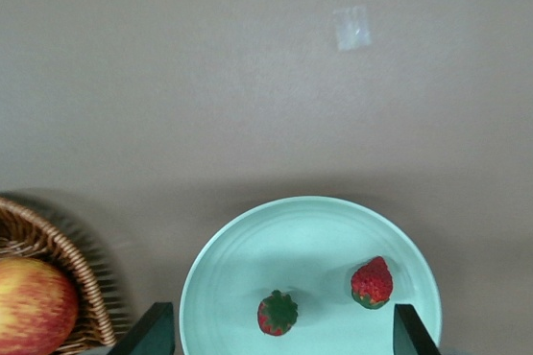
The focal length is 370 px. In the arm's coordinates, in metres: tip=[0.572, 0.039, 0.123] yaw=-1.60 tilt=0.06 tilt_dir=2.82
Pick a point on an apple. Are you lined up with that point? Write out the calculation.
Apple: pixel (37, 296)
Where the gripper would land: (297, 227)
Gap right in the picture ≈ -0.170 m
Gap up in the picture ≈ -0.029 m
Picture right, in the arm's axes = (cos(yaw), sin(yaw)) = (cos(-1.60), sin(-1.60)) = (-0.029, -1.000)
Picture up, in the arm's axes = (-sin(yaw), cos(yaw)) = (1.000, -0.029)
Move = gap right × picture right + gap up × picture up = -0.170 × (-0.029, -1.000) + (-0.029) × (1.000, -0.029) = (-0.024, 0.171) m
Goal = tip + move = (0.572, 0.039) + (-0.024, 0.171) = (0.548, 0.210) m
Length of the move = √((-0.024)² + 0.171²) = 0.173 m
Lined up (within 0.02 m)? 0.173 ≥ 0.02, so no
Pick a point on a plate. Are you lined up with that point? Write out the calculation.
Plate: pixel (302, 246)
Where the gripper would land: (297, 227)
Gap right in the picture ≈ 0.002 m
Gap up in the picture ≈ -0.016 m
Picture right, in the arm's axes = (cos(yaw), sin(yaw)) = (cos(-1.60), sin(-1.60)) = (-0.029, -1.000)
Picture up, in the arm's axes = (-sin(yaw), cos(yaw)) = (1.000, -0.029)
Move = gap right × picture right + gap up × picture up = 0.002 × (-0.029, -1.000) + (-0.016) × (1.000, -0.029) = (-0.016, -0.002) m
Goal = tip + move = (0.572, 0.039) + (-0.016, -0.002) = (0.556, 0.037) m
Length of the move = √((-0.016)² + (-0.002)²) = 0.016 m
Lined up (within 0.02 m)? 0.016 < 0.02, so yes
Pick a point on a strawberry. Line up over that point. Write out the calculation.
Strawberry: pixel (373, 281)
Where the gripper would land: (297, 227)
Gap right in the picture ≈ 0.055 m
Gap up in the picture ≈ -0.036 m
Picture right, in the arm's axes = (cos(yaw), sin(yaw)) = (cos(-1.60), sin(-1.60)) = (-0.029, -1.000)
Picture up, in the arm's axes = (-sin(yaw), cos(yaw)) = (1.000, -0.029)
Move = gap right × picture right + gap up × picture up = 0.055 × (-0.029, -1.000) + (-0.036) × (1.000, -0.029) = (-0.038, -0.054) m
Goal = tip + move = (0.572, 0.039) + (-0.038, -0.054) = (0.534, -0.015) m
Length of the move = √((-0.038)² + (-0.054)²) = 0.066 m
Lined up before moving (within 0.02 m)? 0.066 ≥ 0.02, so no
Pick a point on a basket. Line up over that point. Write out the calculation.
Basket: pixel (27, 234)
Where the gripper would land: (297, 227)
Gap right in the picture ≈ -0.205 m
Gap up in the picture ≈ 0.001 m
Picture right, in the arm's axes = (cos(yaw), sin(yaw)) = (cos(-1.60), sin(-1.60)) = (-0.029, -1.000)
Picture up, in the arm's axes = (-sin(yaw), cos(yaw)) = (1.000, -0.029)
Move = gap right × picture right + gap up × picture up = -0.205 × (-0.029, -1.000) + 0.001 × (1.000, -0.029) = (0.007, 0.205) m
Goal = tip + move = (0.572, 0.039) + (0.007, 0.205) = (0.579, 0.244) m
Length of the move = √(0.007² + 0.205²) = 0.205 m
Lined up before moving (within 0.02 m)? 0.205 ≥ 0.02, so no
